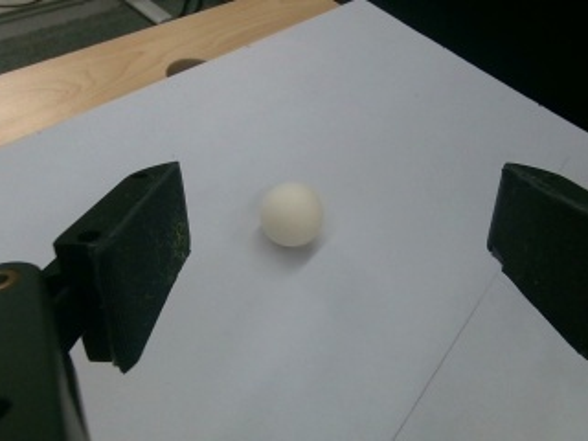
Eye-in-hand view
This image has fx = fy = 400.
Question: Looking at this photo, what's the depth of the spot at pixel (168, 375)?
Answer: 0.204 m.

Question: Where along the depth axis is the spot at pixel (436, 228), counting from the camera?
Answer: 0.292 m.

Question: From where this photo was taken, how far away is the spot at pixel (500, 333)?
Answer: 0.248 m.

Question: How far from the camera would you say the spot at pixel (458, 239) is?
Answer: 0.289 m.

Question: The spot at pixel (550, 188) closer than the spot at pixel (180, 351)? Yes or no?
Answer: Yes.

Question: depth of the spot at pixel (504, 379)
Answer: 0.231 m.

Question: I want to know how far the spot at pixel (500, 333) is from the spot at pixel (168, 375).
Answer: 0.201 m.

